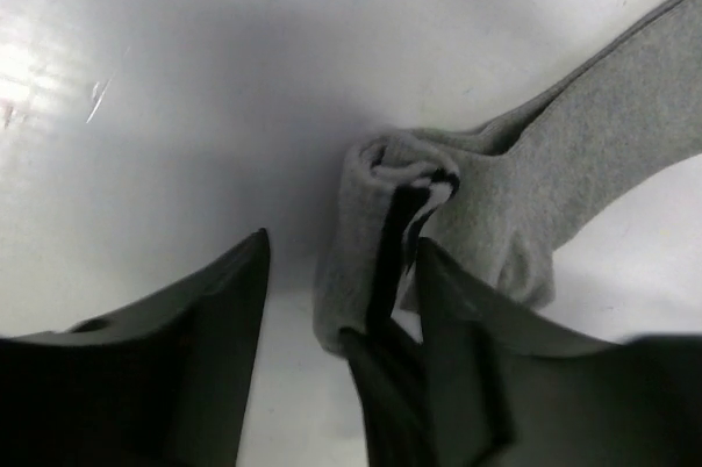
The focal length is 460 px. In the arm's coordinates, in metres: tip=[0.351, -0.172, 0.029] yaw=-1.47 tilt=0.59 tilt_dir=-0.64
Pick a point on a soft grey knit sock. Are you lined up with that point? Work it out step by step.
Soft grey knit sock: at (650, 103)
Spot straight below the gripper: (342, 245)
Offset right in the picture ≈ 0.146 m
Offset up in the picture ≈ 0.030 m
Picture right, in the arm's axes = (cos(yaw), sin(yaw)) = (cos(-1.47), sin(-1.47)) = (0.101, -0.995)
Picture up, in the arm's axes = (-sin(yaw), cos(yaw)) = (0.995, 0.101)
Move = offset right × picture right + offset up × picture up = 0.146 × (0.101, -0.995) + 0.030 × (0.995, 0.101) = (0.045, -0.142) m
Goal = tip + move = (0.351, -0.172) + (0.045, -0.142) = (0.396, -0.314) m
Distance to move = √(0.045² + (-0.142)²) = 0.149 m
Lined up (within 0.02 m)? 0.149 ≥ 0.02, so no
